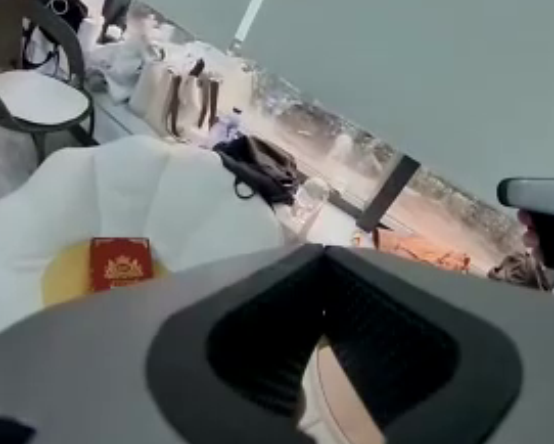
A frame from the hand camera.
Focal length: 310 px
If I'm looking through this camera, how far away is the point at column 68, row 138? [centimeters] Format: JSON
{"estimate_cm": 137.8}
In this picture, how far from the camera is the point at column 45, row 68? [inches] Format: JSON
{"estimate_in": 49.1}
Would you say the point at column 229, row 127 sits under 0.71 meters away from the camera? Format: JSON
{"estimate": false}
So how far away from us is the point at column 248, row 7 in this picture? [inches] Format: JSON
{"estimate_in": 38.7}
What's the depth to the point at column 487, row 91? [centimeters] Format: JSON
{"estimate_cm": 83.8}
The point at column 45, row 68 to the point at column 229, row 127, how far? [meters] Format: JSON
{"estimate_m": 1.038}
